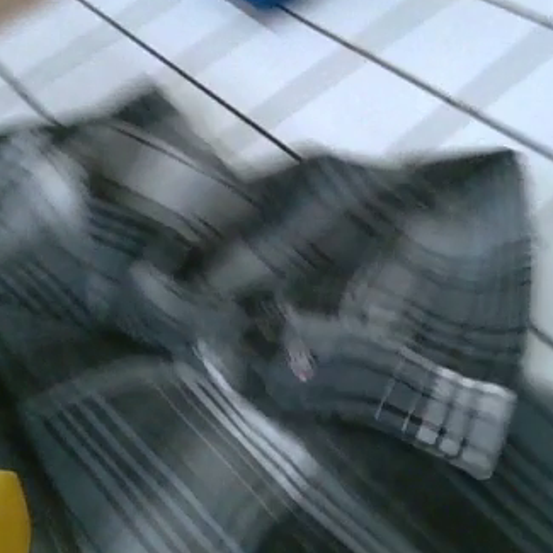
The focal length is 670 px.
Query: how far do the fingers have to go forward to get to the grey plaid shirt at (x=245, y=387)
(A) 17.5 centimetres (B) 10.9 centimetres
Result: A
Query: For the grey plaid shirt at (x=245, y=387), what's the left/right correction for the gripper?
(A) left by 2.0 centimetres (B) right by 2.0 centimetres
Result: A
